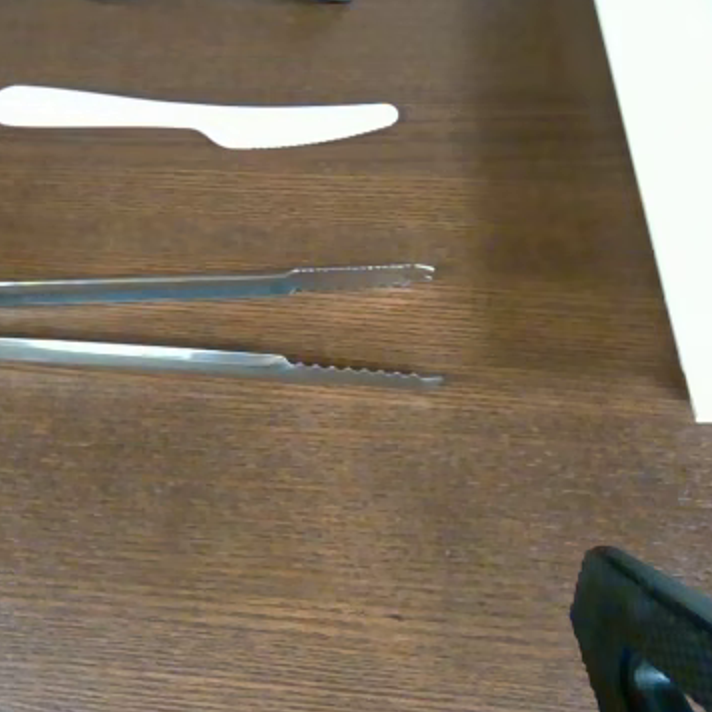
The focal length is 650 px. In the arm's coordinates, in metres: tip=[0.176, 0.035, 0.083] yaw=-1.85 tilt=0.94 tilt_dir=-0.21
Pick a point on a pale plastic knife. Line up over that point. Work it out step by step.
Pale plastic knife: pixel (241, 127)
Spot straight below the gripper: (301, 635)
Gap right in the picture ~ -0.023 m
Gap up in the picture ~ 0.192 m
Picture right, in the arm's axes = (cos(yaw), sin(yaw)) = (cos(-1.85), sin(-1.85)) = (-0.276, -0.961)
Picture up, in the arm's axes = (-sin(yaw), cos(yaw)) = (0.961, -0.276)
Move = gap right * picture right + gap up * picture up = -0.023 * (-0.276, -0.961) + 0.192 * (0.961, -0.276) = (0.191, -0.031) m
Target = tip + move = (0.176, 0.035) + (0.191, -0.031) = (0.367, 0.004) m
Distance to move = sqrt(0.191**2 + (-0.031)**2) = 0.193 m
Lined up already (within 0.02 m)? 0.193 >= 0.02, so no
